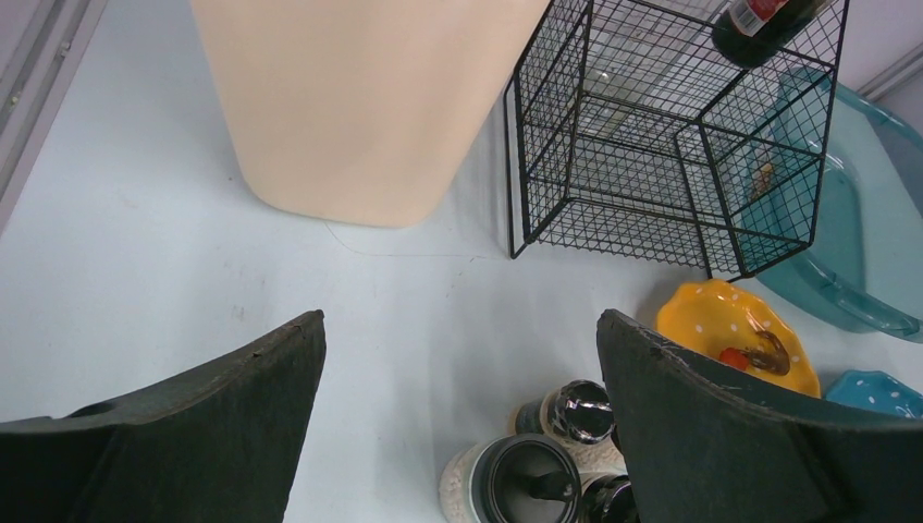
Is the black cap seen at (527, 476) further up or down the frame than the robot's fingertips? Down.
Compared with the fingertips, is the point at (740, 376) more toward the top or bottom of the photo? Bottom.
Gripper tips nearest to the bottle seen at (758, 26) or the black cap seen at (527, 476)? The black cap.
